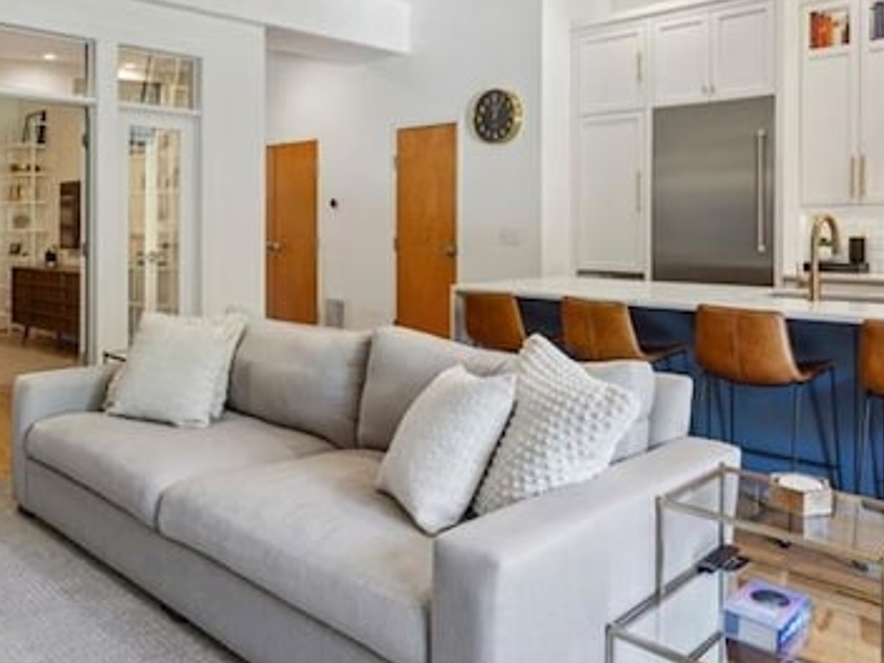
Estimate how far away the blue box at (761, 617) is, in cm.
195.5
